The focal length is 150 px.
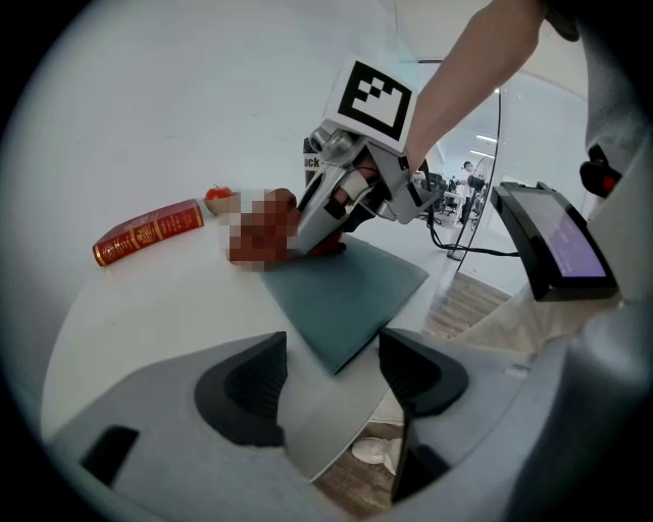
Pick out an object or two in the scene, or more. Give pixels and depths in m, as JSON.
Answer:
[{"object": "notebook", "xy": [343, 291], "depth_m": 0.124}]

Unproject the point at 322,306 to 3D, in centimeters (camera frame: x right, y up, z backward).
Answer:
(-0.5, -4.2, -13.4)

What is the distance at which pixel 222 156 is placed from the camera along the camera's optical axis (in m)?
0.389

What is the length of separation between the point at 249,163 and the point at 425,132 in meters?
0.560

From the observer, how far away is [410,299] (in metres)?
0.152

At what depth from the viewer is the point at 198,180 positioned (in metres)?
0.368

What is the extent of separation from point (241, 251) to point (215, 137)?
1.610 feet

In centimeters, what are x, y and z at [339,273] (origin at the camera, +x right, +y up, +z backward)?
(0.9, -1.2, -13.7)

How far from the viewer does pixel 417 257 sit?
23.6 cm

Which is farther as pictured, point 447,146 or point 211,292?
point 447,146

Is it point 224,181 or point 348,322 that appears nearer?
point 348,322

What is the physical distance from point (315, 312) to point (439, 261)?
0.228 meters

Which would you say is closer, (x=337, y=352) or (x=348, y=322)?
(x=337, y=352)

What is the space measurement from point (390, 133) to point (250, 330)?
19.1 centimetres

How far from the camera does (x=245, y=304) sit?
13.7 centimetres

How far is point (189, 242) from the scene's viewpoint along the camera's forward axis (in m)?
0.240

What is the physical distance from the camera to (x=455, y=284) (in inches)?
63.45

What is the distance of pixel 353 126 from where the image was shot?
0.087 metres
